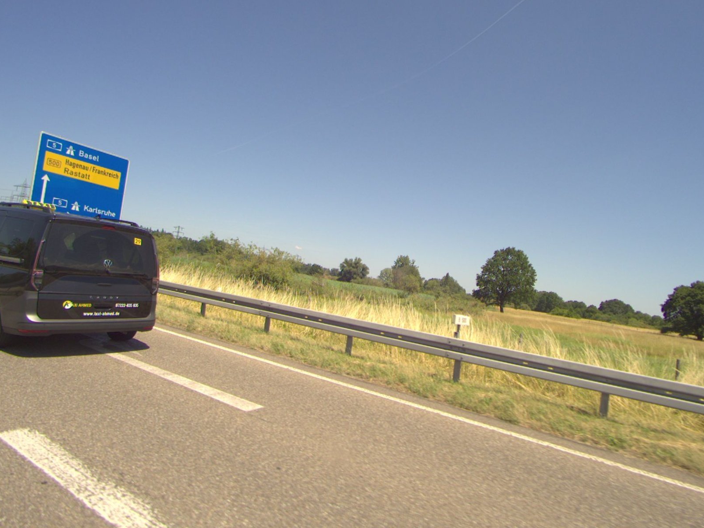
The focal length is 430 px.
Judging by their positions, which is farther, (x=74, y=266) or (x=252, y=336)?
(x=252, y=336)

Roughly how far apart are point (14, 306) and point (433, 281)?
7243cm

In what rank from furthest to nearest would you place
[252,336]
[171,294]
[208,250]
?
[208,250]
[252,336]
[171,294]

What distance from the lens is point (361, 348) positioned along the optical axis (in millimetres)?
9362

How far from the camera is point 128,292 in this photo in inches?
209

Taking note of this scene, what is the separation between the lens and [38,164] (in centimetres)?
1716

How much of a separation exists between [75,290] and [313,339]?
530 centimetres

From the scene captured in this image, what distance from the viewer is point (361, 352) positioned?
26.7ft

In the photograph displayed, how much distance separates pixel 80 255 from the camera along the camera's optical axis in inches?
193

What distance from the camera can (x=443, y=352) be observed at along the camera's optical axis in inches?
257

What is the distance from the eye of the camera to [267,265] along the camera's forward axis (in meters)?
40.5

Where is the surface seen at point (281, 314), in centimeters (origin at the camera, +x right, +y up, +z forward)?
(-134, -95, 842)

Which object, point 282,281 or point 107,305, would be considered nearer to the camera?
point 107,305

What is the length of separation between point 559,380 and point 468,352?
1295mm

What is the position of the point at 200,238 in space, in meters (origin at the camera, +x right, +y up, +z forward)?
(-20.13, 3.23, 59.14)

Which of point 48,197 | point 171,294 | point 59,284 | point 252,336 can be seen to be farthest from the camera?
point 48,197

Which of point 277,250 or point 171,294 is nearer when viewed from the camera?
point 171,294

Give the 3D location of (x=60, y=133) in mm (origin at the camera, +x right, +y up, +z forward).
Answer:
(-10437, 4483, 16267)

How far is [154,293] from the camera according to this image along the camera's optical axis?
5.56 metres

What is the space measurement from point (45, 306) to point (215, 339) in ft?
11.2

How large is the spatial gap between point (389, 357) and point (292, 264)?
38378 millimetres

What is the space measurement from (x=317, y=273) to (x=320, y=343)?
55.2 metres

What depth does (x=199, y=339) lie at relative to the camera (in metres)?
7.94
